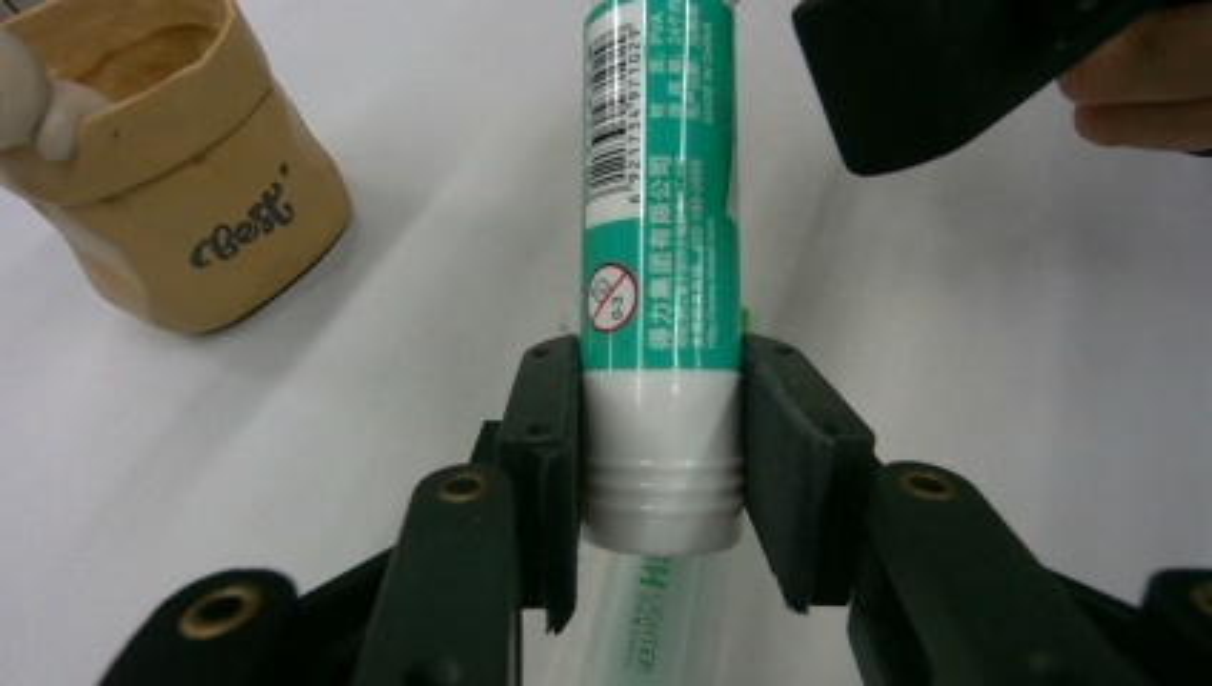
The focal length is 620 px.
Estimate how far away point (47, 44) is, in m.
0.18
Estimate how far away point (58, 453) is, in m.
0.19
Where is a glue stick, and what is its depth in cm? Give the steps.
Pixel: (658, 244)
Opposite edges: (583, 279), (737, 277)
Span in the image = √((737 - 583)² + (279 - 277)²) = 154 px
Real span ≈ 2.0 cm
Depth = focal length · real span / span in the image = 620 · 2.0 / 154 = 8.1 cm
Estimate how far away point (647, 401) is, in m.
0.08
